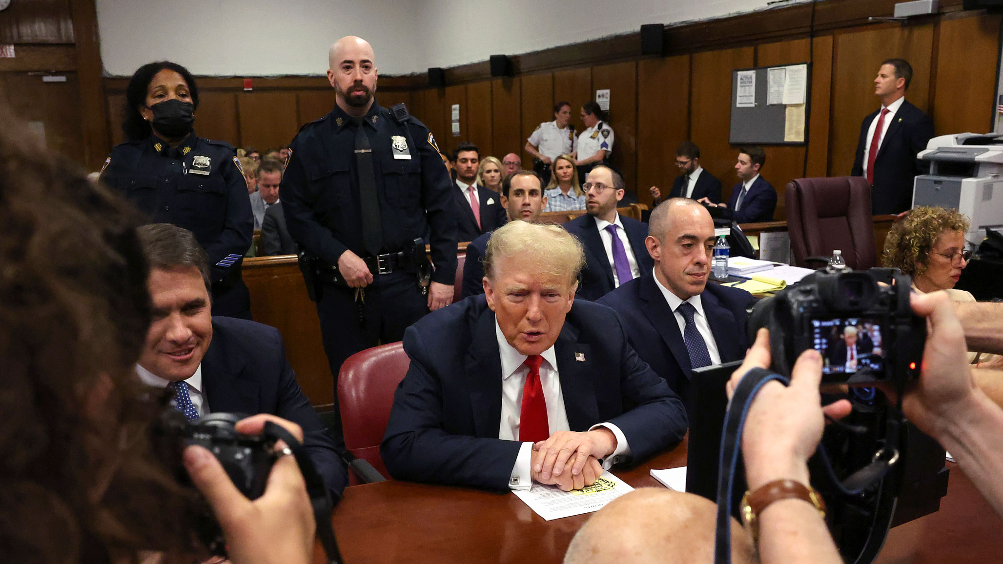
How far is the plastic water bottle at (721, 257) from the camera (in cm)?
484.4
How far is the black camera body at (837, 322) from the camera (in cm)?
105.9
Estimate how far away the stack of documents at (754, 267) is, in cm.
479.7
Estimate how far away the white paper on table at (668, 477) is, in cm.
205.9
